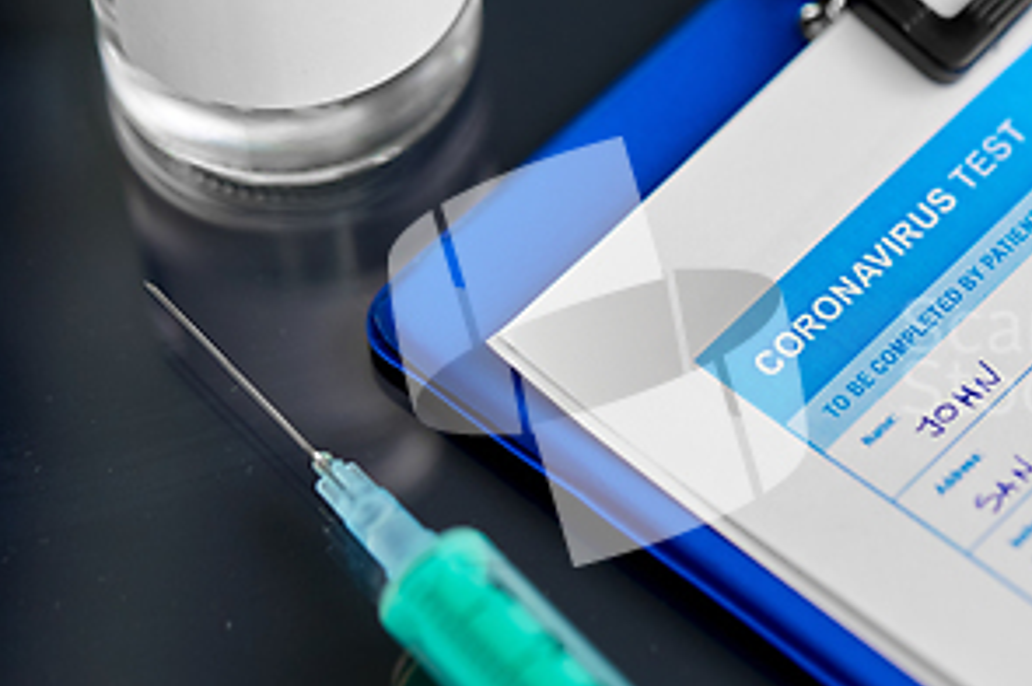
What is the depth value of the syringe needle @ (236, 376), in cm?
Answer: 33.8
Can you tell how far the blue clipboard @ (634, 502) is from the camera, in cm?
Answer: 32.2
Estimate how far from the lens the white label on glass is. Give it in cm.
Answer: 32.0
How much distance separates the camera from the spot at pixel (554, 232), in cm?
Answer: 33.7
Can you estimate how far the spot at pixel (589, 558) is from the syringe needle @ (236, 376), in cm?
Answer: 4.8
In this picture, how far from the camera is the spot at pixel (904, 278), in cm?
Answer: 33.4
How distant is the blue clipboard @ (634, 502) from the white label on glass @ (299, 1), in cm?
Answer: 6.6
